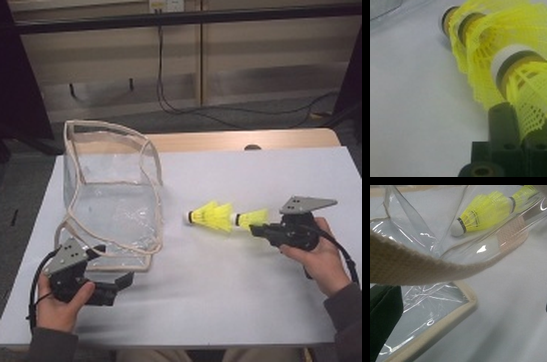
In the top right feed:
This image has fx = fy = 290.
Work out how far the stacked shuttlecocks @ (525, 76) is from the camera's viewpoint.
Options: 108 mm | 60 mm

108 mm

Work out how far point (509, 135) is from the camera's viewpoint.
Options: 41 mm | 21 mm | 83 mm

83 mm

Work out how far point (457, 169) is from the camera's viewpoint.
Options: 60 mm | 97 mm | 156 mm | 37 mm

156 mm

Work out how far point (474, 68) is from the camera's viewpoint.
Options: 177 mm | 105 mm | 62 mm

177 mm

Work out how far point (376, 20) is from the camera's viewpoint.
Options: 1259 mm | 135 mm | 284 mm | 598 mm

284 mm

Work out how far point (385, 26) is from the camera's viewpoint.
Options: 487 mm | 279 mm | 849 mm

279 mm

